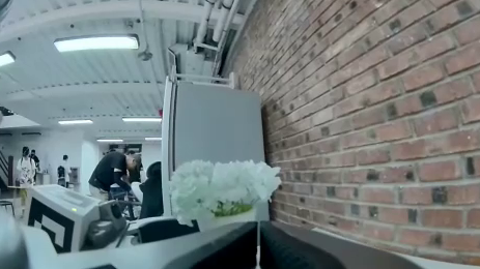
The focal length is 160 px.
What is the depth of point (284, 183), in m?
0.837
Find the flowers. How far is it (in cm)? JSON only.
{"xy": [224, 183], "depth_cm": 13.7}
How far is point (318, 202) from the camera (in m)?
0.608
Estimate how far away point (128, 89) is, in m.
2.595
